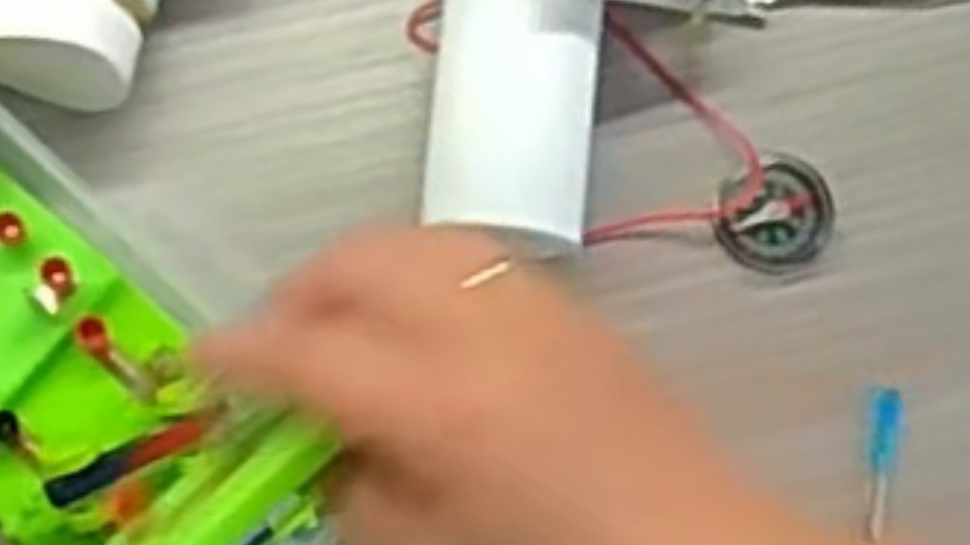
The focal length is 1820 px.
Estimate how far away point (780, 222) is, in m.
0.53
